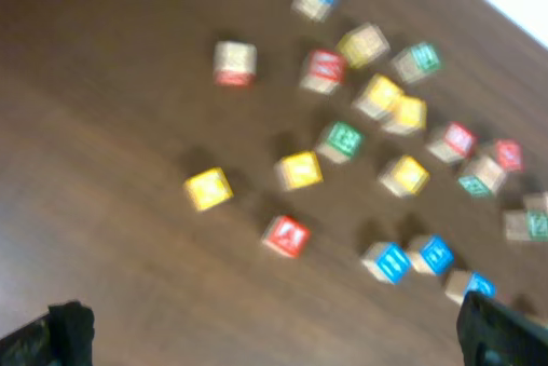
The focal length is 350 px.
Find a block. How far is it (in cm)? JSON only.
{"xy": [287, 235], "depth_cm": 33.8}
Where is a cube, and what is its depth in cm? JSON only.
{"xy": [207, 188], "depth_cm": 32.9}
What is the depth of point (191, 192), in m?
0.354
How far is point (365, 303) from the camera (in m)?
0.377
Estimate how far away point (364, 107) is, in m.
0.398
